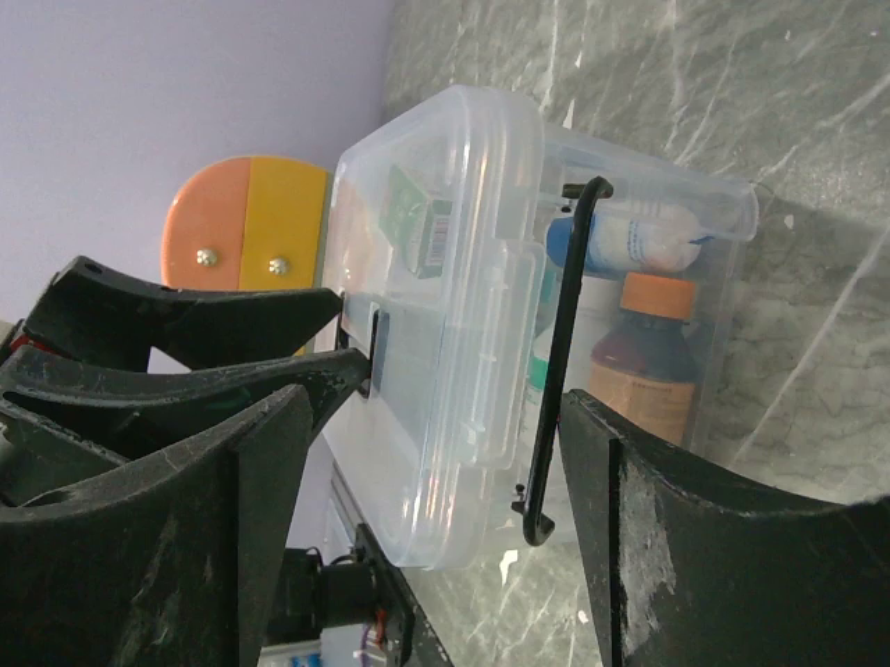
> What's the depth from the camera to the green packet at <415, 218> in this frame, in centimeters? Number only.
21.8
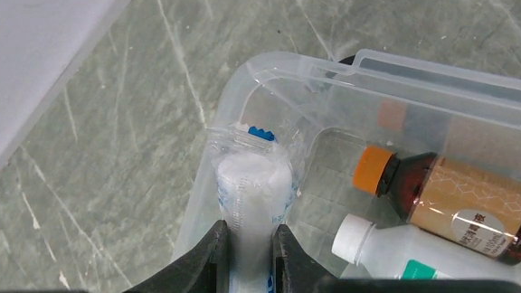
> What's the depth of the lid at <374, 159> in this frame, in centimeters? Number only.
21.9
